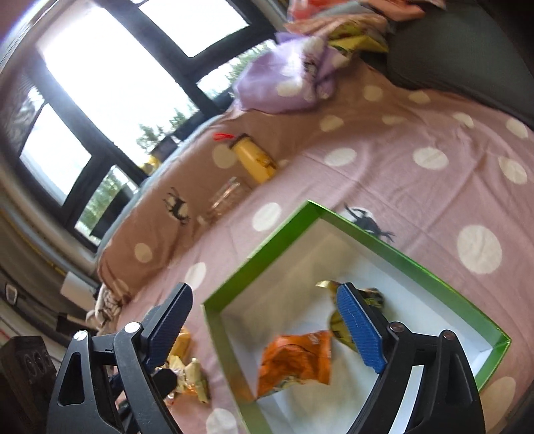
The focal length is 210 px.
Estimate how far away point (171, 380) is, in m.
0.106
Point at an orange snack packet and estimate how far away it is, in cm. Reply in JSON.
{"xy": [292, 361], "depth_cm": 16.2}
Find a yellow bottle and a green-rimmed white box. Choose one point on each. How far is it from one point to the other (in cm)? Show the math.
Yellow bottle: at (254, 160), depth ~ 49.1 cm
Green-rimmed white box: at (271, 297), depth ~ 28.2 cm
Gap across the image ~ 26.9 cm
Depth gap = 49.1 - 28.2 = 20.9 cm
Total distance = sqrt(gap across the image**2 + depth gap**2) = sqrt(26.9**2 + 20.9**2) = 34.1 cm
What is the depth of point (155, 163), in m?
1.091
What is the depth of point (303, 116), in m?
0.485
